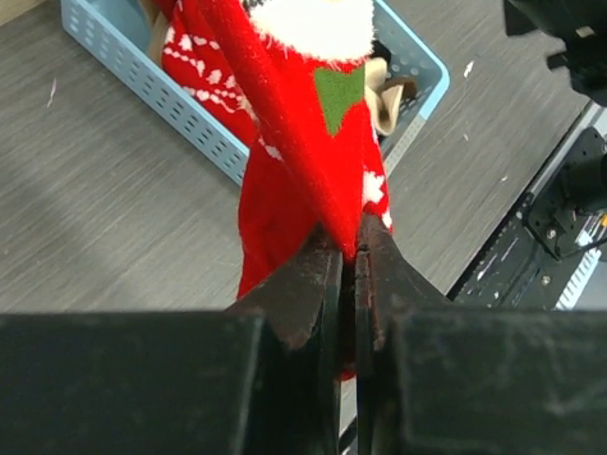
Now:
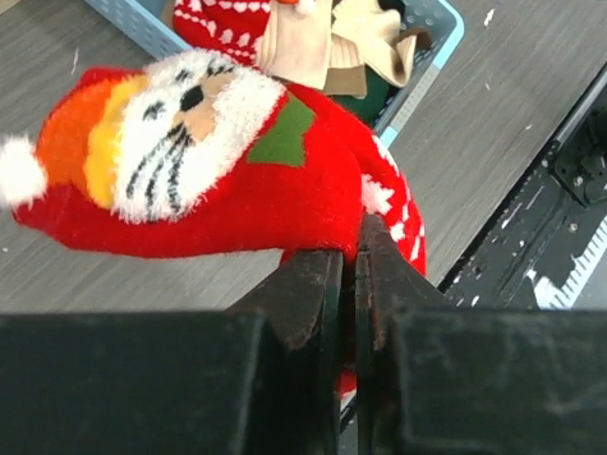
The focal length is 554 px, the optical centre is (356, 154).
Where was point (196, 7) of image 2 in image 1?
[186, 45]
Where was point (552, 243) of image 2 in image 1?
[525, 296]
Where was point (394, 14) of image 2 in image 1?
[380, 62]
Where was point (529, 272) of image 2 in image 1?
hidden
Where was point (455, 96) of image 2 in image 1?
[435, 145]
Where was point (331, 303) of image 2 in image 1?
on the gripper
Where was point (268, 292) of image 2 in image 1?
on the gripper
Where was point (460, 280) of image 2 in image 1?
hidden
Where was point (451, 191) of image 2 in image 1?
[429, 240]
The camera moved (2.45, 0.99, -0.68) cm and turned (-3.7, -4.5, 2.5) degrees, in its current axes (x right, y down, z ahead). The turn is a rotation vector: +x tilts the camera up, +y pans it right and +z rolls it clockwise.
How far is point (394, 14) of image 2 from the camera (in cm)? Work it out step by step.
In image 1: (380, 62)
Lens distortion: small
Corrected for the turn = (380, 62) rotated by (3.7, 4.5, -2.5) degrees = (420, 22)
Parallax in x = 420 - 394 = 26 px
Pixels from centre = 420 - 356 = 64 px
Depth = (focal length · move right - pixels from centre · move ahead) / parallax = (554 · 2.45 - 64 · (-0.68)) / 26 = (1357.3 - (-43.52)) / 26 = 1400.82 / 26 = 53.9 cm
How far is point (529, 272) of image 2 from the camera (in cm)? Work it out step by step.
In image 1: hidden, so can't triangulate
Depth ≈ 59.0 cm
